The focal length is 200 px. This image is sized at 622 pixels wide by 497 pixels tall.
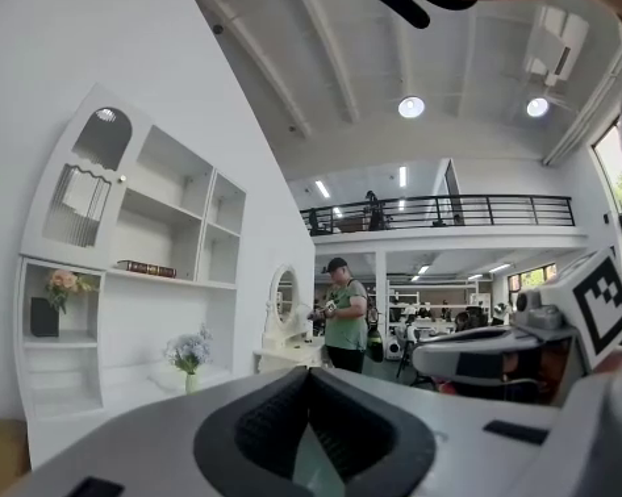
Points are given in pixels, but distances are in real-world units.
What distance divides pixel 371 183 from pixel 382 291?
3.497 m

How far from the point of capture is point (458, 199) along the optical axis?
4.502m

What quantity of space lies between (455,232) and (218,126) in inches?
198.11

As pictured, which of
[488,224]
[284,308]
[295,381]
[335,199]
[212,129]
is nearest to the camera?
[295,381]

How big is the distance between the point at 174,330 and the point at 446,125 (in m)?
7.022

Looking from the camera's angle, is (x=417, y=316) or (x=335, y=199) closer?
(x=417, y=316)

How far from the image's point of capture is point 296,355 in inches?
59.79

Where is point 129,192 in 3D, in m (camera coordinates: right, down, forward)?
(-0.725, -0.246, 0.631)

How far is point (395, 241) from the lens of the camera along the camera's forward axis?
15.031 feet

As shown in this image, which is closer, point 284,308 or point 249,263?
point 249,263

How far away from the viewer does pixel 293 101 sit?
466.1 centimetres

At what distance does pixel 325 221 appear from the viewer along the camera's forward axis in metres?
5.546

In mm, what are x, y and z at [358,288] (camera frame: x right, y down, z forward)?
(487, 407, 1975)

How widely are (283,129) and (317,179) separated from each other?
1.804 meters

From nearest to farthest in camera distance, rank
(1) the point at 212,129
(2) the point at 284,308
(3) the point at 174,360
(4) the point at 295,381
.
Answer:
(4) the point at 295,381 → (3) the point at 174,360 → (1) the point at 212,129 → (2) the point at 284,308

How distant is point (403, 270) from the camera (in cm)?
568.7

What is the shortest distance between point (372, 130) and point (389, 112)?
2.273ft

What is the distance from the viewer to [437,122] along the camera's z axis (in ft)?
15.258

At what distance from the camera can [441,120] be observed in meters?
4.615

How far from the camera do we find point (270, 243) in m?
1.977

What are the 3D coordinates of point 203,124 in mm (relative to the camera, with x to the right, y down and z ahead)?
(-761, -911, 1228)

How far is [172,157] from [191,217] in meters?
0.362

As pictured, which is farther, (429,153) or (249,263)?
(429,153)
